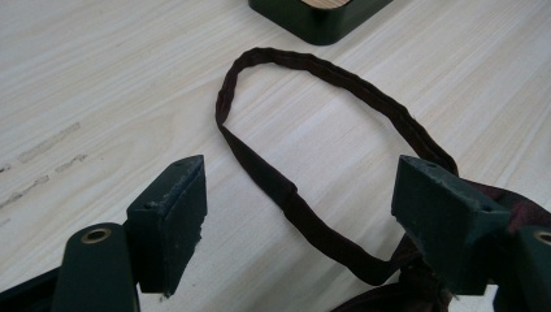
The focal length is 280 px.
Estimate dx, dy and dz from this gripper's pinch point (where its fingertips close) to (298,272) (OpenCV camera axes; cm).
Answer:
(0.1, 4.9, 2.4)

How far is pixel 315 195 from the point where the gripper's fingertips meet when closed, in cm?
4.8

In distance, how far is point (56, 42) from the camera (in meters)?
0.23

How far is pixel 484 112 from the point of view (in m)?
0.18

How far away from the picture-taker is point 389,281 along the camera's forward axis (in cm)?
13.1

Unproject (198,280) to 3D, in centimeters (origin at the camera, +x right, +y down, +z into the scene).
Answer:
(-3.8, 6.0, 13.7)

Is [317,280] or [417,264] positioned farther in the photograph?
[317,280]

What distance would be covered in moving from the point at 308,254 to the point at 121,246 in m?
0.10

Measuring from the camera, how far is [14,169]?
170 mm

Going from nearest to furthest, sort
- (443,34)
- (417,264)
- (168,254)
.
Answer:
(168,254), (417,264), (443,34)

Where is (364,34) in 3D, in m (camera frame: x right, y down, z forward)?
(0.071, -0.097, 0.224)

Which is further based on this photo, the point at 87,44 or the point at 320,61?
the point at 87,44

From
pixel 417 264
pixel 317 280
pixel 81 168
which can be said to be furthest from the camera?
pixel 81 168

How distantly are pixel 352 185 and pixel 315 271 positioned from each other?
0.169ft

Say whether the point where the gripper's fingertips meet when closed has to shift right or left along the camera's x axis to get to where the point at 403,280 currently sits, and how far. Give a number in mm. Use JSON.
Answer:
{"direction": "right", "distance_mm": 40}

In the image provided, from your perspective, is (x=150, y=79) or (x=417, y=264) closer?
(x=417, y=264)

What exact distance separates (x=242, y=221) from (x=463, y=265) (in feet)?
0.34

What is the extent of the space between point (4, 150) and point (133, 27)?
0.13 meters

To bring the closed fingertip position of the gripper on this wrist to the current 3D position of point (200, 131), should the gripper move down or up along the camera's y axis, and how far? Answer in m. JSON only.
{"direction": "up", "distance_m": 0.023}

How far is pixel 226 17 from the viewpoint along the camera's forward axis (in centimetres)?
23.8

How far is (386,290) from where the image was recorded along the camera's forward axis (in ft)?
0.41

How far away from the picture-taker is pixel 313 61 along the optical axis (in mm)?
202

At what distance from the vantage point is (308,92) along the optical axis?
0.639ft

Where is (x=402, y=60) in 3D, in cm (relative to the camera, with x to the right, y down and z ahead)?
(9.4, -7.1, 20.9)

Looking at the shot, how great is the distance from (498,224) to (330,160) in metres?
0.10

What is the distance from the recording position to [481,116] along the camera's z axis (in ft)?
0.60
